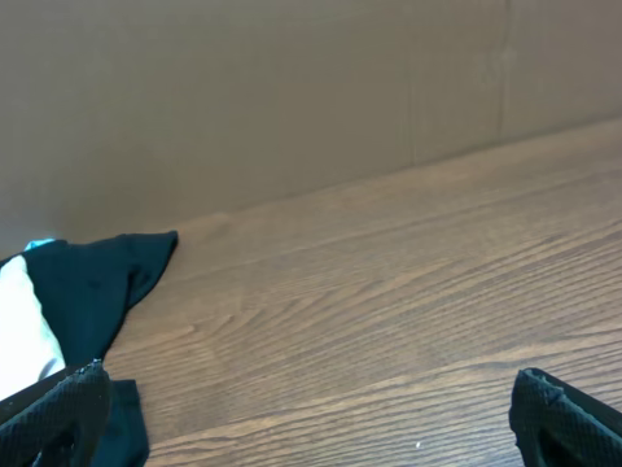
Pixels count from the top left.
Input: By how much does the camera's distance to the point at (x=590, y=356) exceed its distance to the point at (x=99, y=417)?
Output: Around 19.3 centimeters
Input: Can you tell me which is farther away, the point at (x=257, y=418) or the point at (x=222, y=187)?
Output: The point at (x=222, y=187)
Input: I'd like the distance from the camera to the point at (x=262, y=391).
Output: Around 31.3 centimeters
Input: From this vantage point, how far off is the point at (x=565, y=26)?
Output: Around 57.1 centimeters
